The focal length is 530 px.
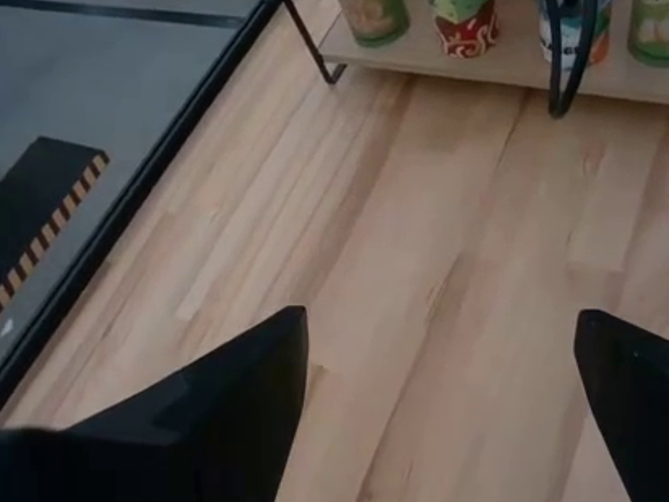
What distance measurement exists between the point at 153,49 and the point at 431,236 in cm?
254.5

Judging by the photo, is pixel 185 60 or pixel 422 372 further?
pixel 185 60

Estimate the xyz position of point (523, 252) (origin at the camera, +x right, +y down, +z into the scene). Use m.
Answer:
(0.165, 0.002, 0.443)

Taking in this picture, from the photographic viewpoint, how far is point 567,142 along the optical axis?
47.6 centimetres

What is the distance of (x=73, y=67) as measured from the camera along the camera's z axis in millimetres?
2838

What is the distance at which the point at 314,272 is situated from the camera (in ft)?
1.69

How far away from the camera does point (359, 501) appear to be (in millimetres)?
403

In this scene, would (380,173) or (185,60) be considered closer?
(380,173)

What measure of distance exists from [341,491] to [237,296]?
0.703ft

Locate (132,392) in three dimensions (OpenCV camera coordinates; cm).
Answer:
(-19.0, 13.4, 52.9)

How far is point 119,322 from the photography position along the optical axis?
57.9 centimetres

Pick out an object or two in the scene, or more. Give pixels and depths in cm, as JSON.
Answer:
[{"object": "shelf", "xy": [499, 70], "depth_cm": 49.2}]

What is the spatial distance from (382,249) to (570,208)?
0.18m

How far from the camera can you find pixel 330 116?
61.1 cm

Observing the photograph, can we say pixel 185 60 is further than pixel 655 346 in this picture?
Yes

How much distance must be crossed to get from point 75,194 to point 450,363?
7.557ft

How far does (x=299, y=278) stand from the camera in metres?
0.52

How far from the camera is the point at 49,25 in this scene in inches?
123.67
